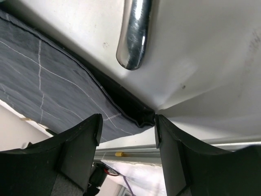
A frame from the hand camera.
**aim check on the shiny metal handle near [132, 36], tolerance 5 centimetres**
no

